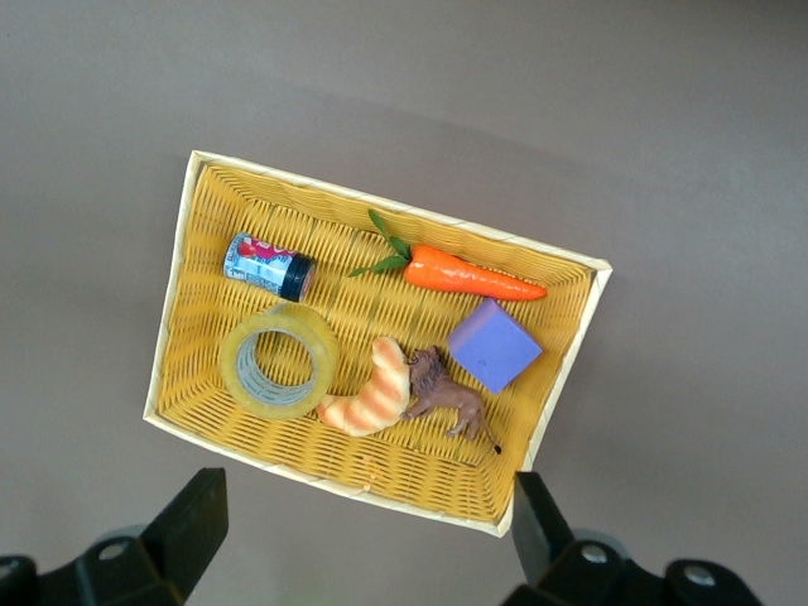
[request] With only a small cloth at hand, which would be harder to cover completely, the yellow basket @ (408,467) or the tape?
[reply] the yellow basket
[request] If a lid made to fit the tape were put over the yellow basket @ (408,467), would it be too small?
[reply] yes
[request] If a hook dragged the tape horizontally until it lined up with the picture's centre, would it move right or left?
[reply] right
